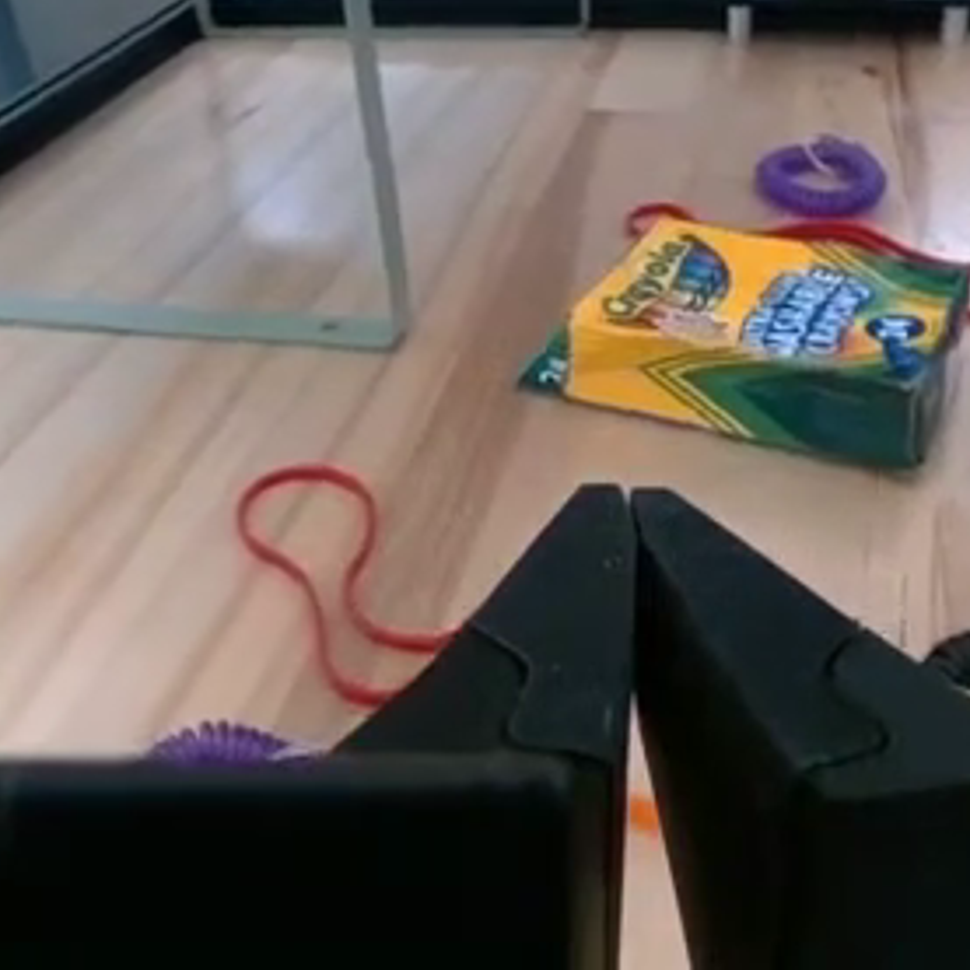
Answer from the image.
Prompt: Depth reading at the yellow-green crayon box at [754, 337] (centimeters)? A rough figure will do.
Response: 31 centimetres

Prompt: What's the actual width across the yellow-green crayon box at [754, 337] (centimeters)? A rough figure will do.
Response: 10 centimetres

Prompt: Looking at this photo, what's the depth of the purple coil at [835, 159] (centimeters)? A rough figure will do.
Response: 44 centimetres

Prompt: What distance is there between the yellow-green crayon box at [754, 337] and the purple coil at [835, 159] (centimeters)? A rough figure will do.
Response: 16 centimetres

